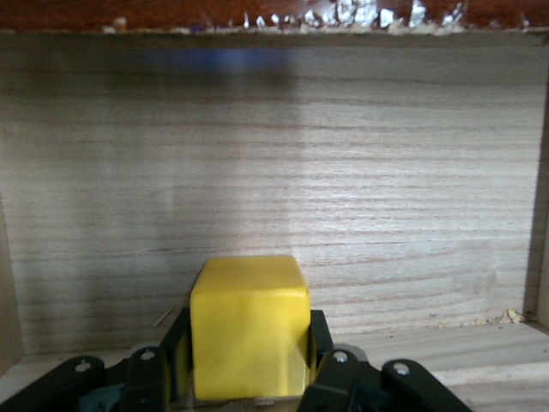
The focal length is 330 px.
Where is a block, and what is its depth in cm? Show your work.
Pixel: (250, 326)
Edges: (191, 330), (308, 324)
Size in pixels = sqrt((308 - 191)^2 + (330 - 324)^2) = 117 px
Real size: about 4.9 cm
Distance = focal length * real size / size in pixels = 330 * 4.9 / 117 = 13.8 cm
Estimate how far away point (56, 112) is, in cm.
16.4
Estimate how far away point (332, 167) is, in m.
0.18
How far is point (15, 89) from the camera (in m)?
0.16
